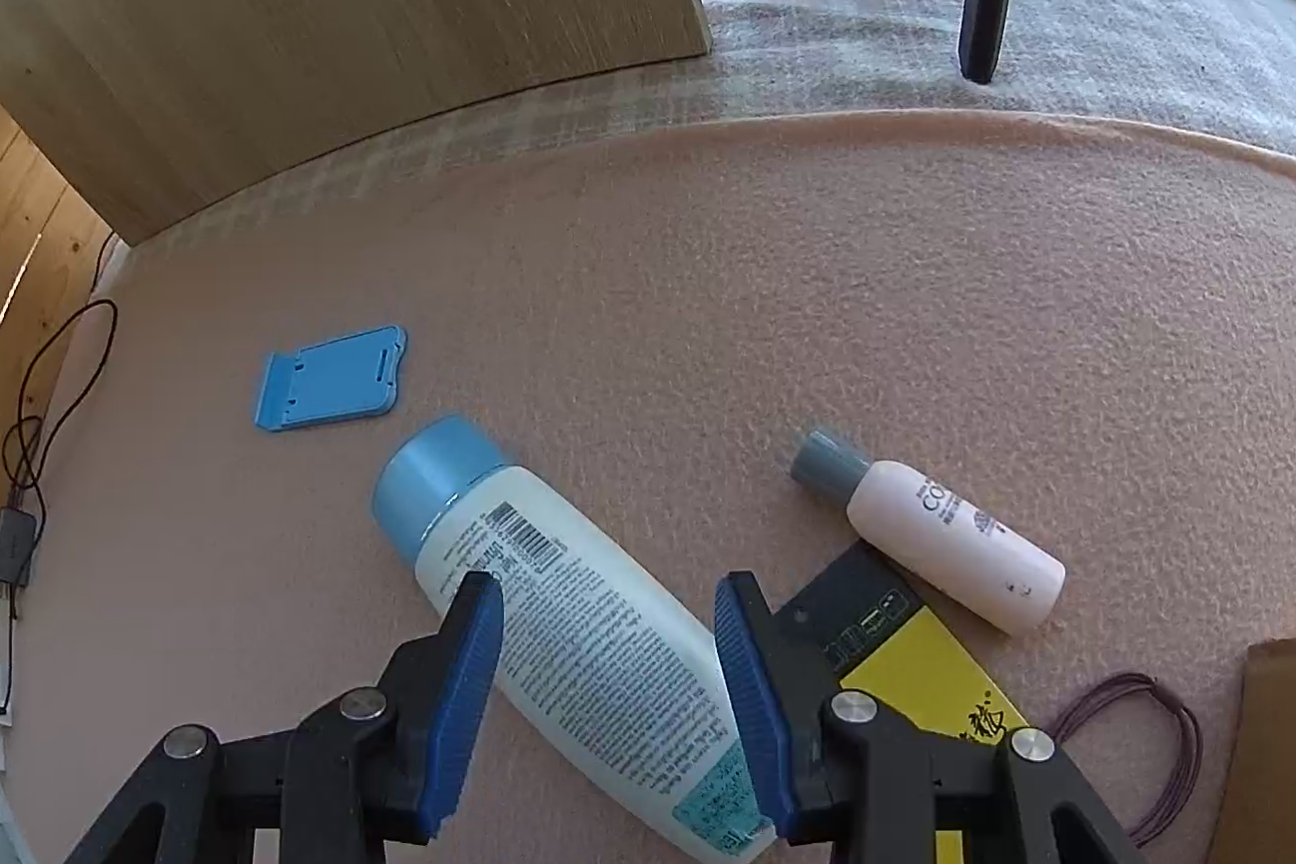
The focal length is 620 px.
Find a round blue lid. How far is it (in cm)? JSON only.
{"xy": [450, 454], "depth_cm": 16.8}
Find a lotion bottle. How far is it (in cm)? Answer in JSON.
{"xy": [955, 545], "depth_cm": 11.7}
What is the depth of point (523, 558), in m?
0.15
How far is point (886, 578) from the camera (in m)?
0.14
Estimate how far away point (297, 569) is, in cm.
21.1
